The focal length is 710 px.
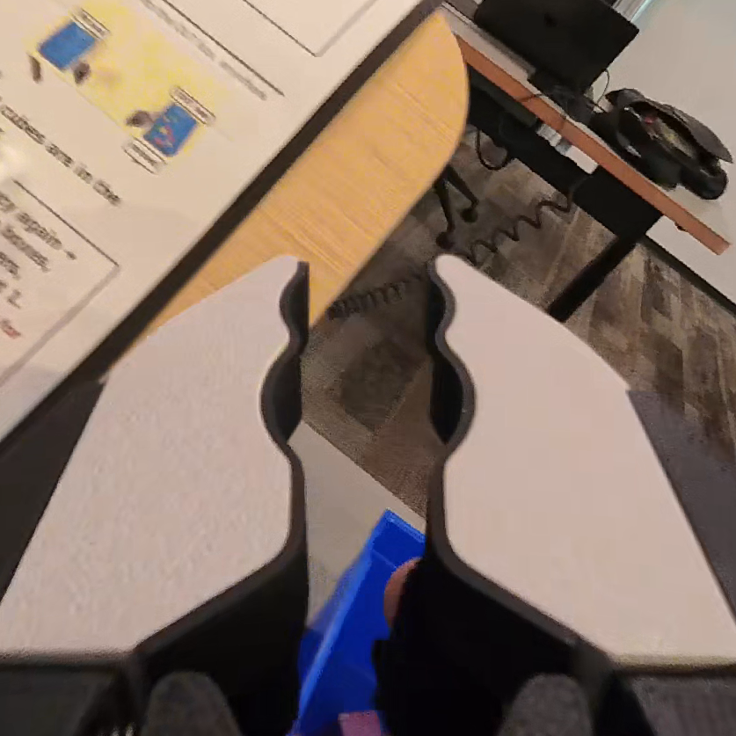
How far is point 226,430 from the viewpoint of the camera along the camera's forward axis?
8.8 cm

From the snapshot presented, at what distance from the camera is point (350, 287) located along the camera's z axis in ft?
7.058

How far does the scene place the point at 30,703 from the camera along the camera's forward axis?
0.062 m

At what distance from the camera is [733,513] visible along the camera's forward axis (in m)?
0.078

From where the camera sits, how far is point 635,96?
171.4 centimetres

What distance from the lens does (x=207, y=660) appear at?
0.070 m
